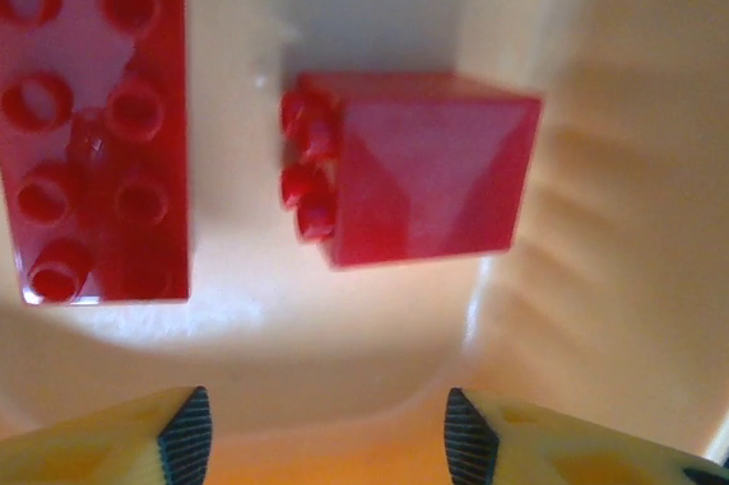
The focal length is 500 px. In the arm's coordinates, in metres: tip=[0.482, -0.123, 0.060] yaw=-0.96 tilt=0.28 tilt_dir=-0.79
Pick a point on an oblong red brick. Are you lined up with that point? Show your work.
Oblong red brick: at (84, 116)
Spot straight below the gripper: (285, 300)
Offset right in the image: about -0.036 m
Offset up in the image: about 0.053 m
Image right, in the arm's axes = (cos(yaw), sin(yaw)) = (cos(-0.96), sin(-0.96)) = (0.574, -0.819)
Image up, in the arm's axes = (-sin(yaw), cos(yaw)) = (0.819, 0.574)
Move = offset right * image right + offset up * image up = -0.036 * (0.574, -0.819) + 0.053 * (0.819, 0.574) = (0.023, 0.060) m
Goal = tip + move = (0.482, -0.123) + (0.023, 0.060) = (0.505, -0.063) m
Distance to move = sqrt(0.023^2 + 0.060^2) = 0.064 m
Lined up (within 0.02 m)? 0.064 >= 0.02, so no
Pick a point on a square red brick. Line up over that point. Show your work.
Square red brick: at (418, 169)
Spot straight below the gripper: (285, 300)
Offset right in the image: about 0.020 m
Offset up in the image: about 0.042 m
Image right, in the arm's axes = (cos(yaw), sin(yaw)) = (cos(-0.96), sin(-0.96)) = (0.574, -0.819)
Image up, in the arm's axes = (-sin(yaw), cos(yaw)) = (0.819, 0.574)
Move = offset right * image right + offset up * image up = 0.020 * (0.574, -0.819) + 0.042 * (0.819, 0.574) = (0.046, 0.008) m
Goal = tip + move = (0.482, -0.123) + (0.046, 0.008) = (0.528, -0.115) m
Distance to move = sqrt(0.046^2 + 0.008^2) = 0.047 m
Lined up before moving (within 0.02 m)? 0.047 >= 0.02, so no
